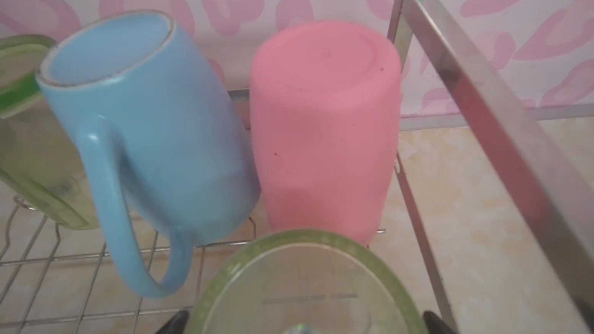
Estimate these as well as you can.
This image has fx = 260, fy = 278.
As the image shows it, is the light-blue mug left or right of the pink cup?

left

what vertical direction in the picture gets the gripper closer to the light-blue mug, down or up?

up

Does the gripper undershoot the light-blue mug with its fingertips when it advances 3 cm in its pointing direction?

yes

